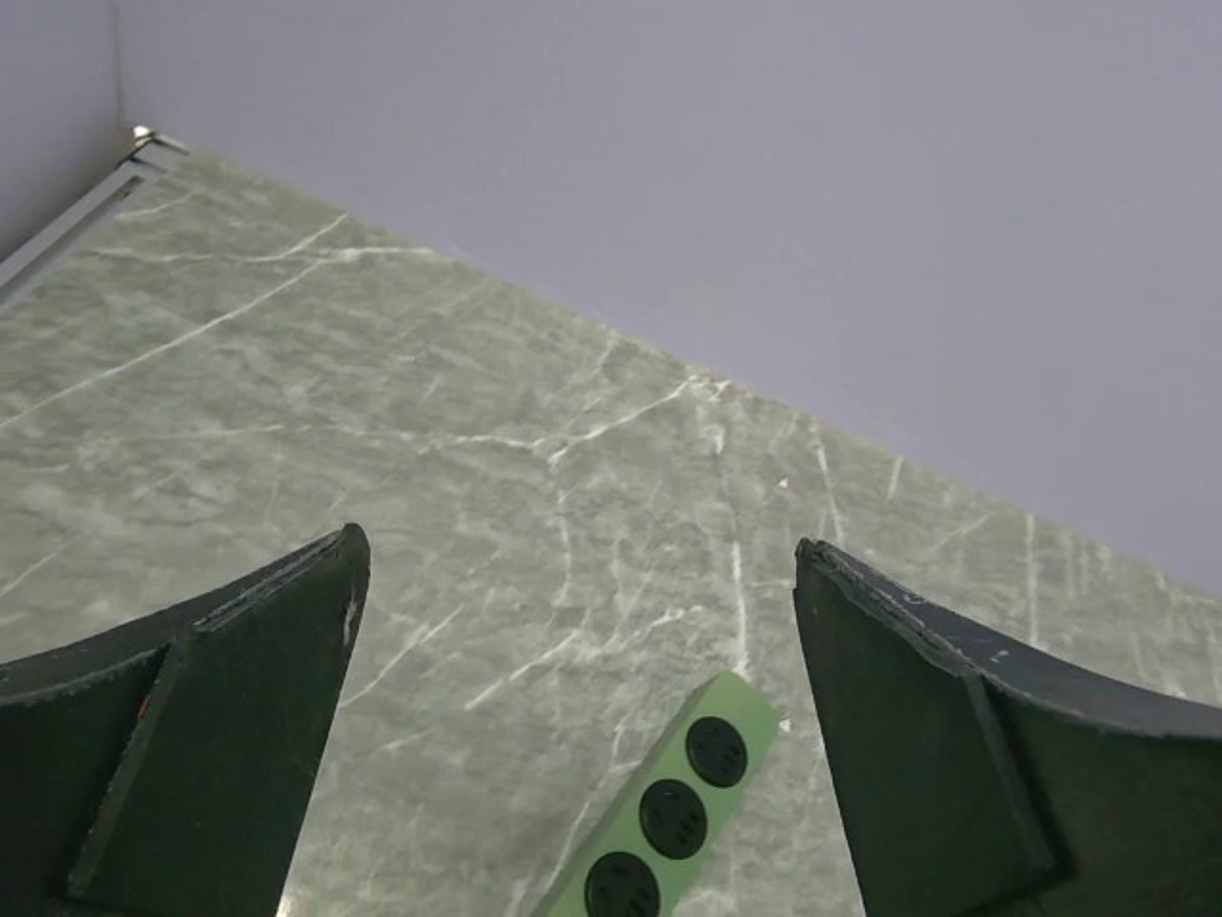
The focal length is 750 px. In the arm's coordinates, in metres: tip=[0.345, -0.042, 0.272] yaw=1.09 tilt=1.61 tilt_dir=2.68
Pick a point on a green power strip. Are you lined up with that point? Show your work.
Green power strip: pixel (642, 854)
Spot straight below the gripper: (355, 859)
Error right in the image ~ 0.125 m
Error up in the image ~ 0.010 m
Image right, in the arm's axes = (cos(yaw), sin(yaw)) = (cos(1.09), sin(1.09)) = (0.462, 0.887)
Image up, in the arm's axes = (-sin(yaw), cos(yaw)) = (-0.887, 0.462)
Move = error right * image right + error up * image up = 0.125 * (0.462, 0.887) + 0.010 * (-0.887, 0.462) = (0.049, 0.115) m
Target = tip + move = (0.345, -0.042) + (0.049, 0.115) = (0.394, 0.073) m
Length of the move = sqrt(0.049**2 + 0.115**2) = 0.125 m
Lined up (within 0.02 m)? 0.125 >= 0.02, so no
